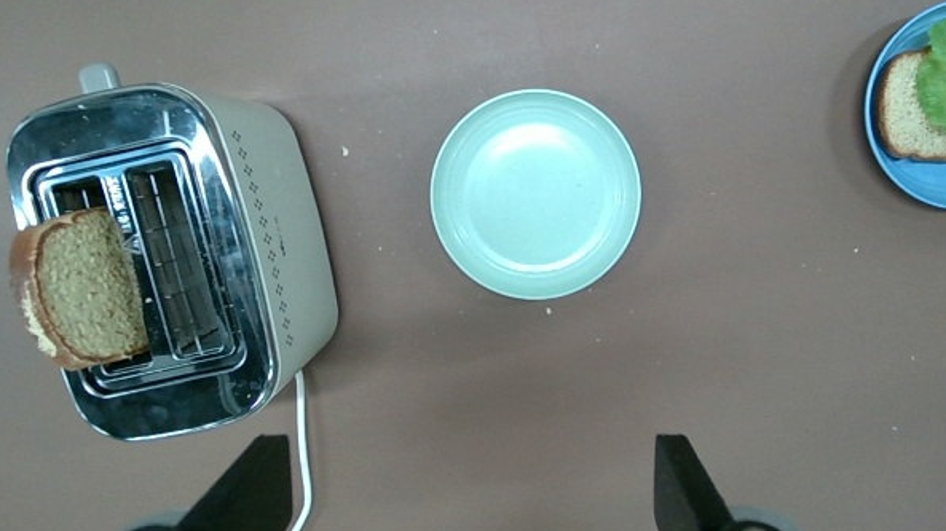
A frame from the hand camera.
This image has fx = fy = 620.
Prompt: How far away from the viewer does the toaster located at column 201, row 179 sit (inches)?
Response: 16.6 in or so.

Prompt: Am I, at my fingertips, closer than 30 in to the slice located at column 70, row 267?
Response: Yep

Prompt: Operator question: is the toaster located at column 201, row 179 to the gripper's left in this view?
Response: Yep

